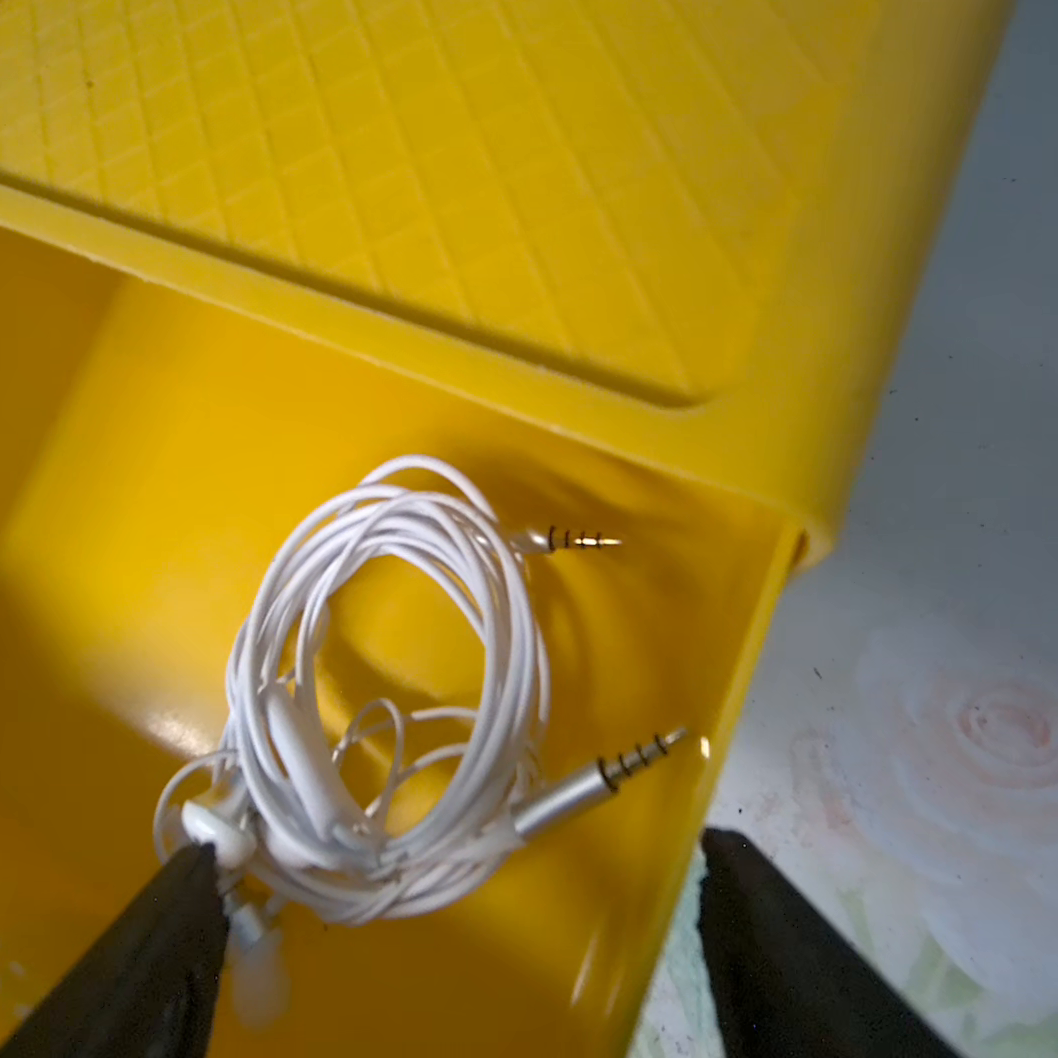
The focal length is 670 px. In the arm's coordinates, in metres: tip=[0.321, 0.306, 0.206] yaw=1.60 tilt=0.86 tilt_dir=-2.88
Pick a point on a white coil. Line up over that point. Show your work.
White coil: pixel (291, 742)
Spot straight below the gripper: (487, 843)
Error right in the image ≈ -0.035 m
Error up in the image ≈ 0.016 m
Image right, in the arm's axes = (cos(yaw), sin(yaw)) = (cos(1.60), sin(1.60)) = (-0.029, 1.000)
Image up, in the arm's axes = (-sin(yaw), cos(yaw)) = (-1.000, -0.029)
Move = error right × image right + error up × image up = -0.035 × (-0.029, 1.000) + 0.016 × (-1.000, -0.029) = (-0.015, -0.035) m
Goal = tip + move = (0.321, 0.306) + (-0.015, -0.035) = (0.306, 0.271) m
Distance to move = √((-0.015)² + (-0.035)²) = 0.038 m
Lined up to begin with (within 0.02 m)? 0.038 ≥ 0.02, so no
